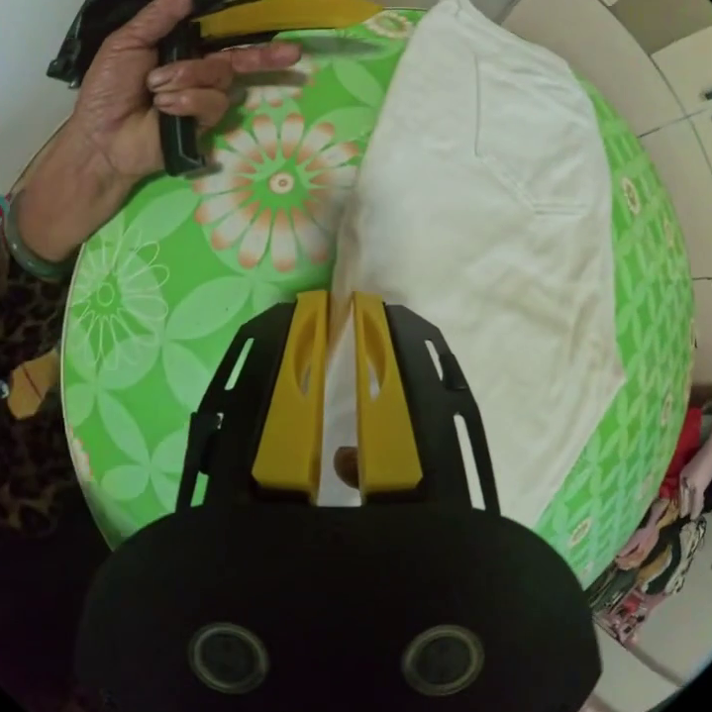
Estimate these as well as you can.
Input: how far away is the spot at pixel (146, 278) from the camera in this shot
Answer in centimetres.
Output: 16.1
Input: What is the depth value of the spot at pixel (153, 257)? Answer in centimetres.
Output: 16.0
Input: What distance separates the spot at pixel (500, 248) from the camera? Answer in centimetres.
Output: 20.2
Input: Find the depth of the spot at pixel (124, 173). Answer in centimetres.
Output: 11.9
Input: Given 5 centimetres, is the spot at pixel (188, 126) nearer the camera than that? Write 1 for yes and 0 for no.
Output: 0
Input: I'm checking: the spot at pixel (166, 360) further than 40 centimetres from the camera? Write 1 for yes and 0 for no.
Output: 0
